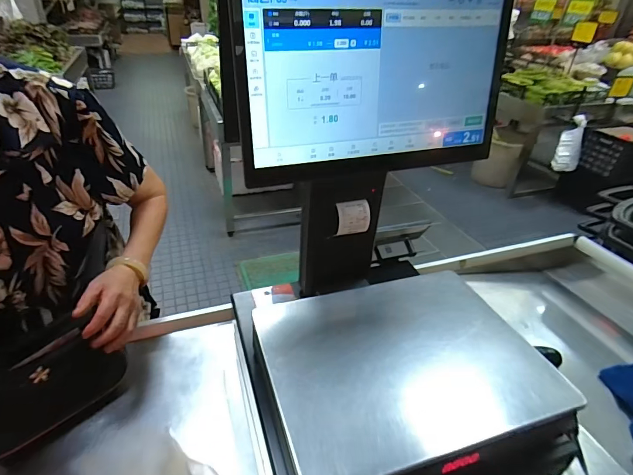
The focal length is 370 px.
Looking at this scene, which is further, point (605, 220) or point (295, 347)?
point (605, 220)

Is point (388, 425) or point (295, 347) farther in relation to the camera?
point (295, 347)

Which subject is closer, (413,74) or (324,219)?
(413,74)

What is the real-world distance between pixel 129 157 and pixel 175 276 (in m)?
1.665

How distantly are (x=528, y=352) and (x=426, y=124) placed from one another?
35.8 cm

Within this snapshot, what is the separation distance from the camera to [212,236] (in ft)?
8.402

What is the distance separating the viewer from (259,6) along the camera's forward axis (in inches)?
15.19

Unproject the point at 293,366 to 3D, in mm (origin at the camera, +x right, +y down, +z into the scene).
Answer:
(-32, 175, 510)

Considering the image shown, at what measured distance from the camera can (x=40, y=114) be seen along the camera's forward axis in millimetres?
518

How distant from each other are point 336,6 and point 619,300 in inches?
45.07

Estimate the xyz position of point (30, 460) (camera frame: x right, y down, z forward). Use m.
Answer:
(-0.435, 0.339, 0.547)

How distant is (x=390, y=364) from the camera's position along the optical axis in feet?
1.739

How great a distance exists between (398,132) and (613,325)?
3.226ft

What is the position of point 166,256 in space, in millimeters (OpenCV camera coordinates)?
(-989, 121, 2378)

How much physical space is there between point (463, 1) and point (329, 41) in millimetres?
183

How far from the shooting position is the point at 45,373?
1.795 ft

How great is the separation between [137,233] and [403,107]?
0.527m

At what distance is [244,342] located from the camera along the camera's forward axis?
0.647m

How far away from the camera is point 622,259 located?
108.6cm

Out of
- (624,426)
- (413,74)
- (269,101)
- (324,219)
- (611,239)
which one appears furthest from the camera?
(611,239)

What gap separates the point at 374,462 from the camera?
1.345 feet

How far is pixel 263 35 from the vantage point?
1.313 ft

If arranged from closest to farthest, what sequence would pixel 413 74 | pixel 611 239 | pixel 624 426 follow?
1. pixel 413 74
2. pixel 624 426
3. pixel 611 239
